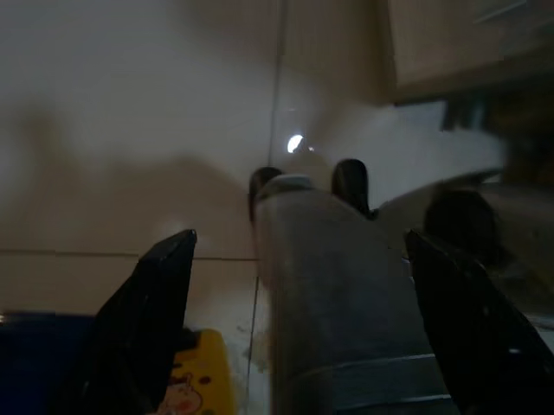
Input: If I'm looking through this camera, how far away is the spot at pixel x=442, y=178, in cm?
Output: About 68cm
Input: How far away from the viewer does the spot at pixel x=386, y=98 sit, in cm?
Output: About 63cm
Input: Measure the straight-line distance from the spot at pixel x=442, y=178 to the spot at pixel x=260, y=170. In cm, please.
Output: About 35cm
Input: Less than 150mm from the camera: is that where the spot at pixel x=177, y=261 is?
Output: Yes
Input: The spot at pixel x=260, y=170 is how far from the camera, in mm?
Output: About 630mm
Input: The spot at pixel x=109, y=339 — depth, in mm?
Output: About 69mm
